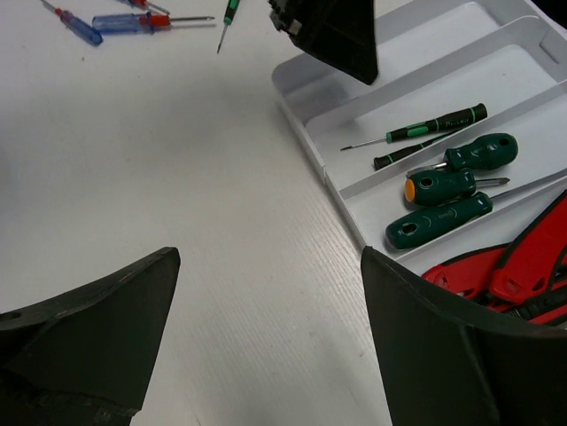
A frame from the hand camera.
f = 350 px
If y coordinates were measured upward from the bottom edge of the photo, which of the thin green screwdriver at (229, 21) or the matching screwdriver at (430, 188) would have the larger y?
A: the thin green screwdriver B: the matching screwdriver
A
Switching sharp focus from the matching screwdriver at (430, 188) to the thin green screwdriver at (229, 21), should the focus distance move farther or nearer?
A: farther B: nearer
A
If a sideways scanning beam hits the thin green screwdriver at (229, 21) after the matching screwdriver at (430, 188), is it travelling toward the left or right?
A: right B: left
B
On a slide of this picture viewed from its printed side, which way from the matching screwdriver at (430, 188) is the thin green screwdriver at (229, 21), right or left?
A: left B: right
A
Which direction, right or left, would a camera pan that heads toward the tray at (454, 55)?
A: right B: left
A
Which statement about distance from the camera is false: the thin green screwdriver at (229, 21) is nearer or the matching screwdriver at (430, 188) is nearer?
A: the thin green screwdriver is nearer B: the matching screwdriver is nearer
A
